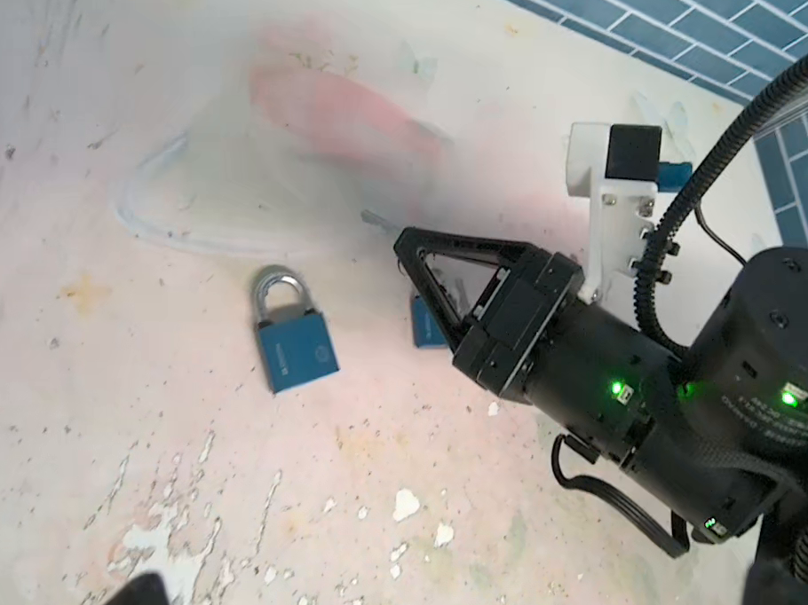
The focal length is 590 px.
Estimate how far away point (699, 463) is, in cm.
21.4
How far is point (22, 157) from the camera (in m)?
0.339
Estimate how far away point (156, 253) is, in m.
0.364
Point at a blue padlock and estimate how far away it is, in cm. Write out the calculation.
Location: (295, 343)
Edge pixels: (272, 266), (306, 382)
Span in pixels = sqrt((306 - 272)^2 + (382 - 266)^2) = 121 px
True span ≈ 7.5 cm
Depth = focal length * true span / span in pixels = 590 * 7.5 / 121 = 36.6 cm
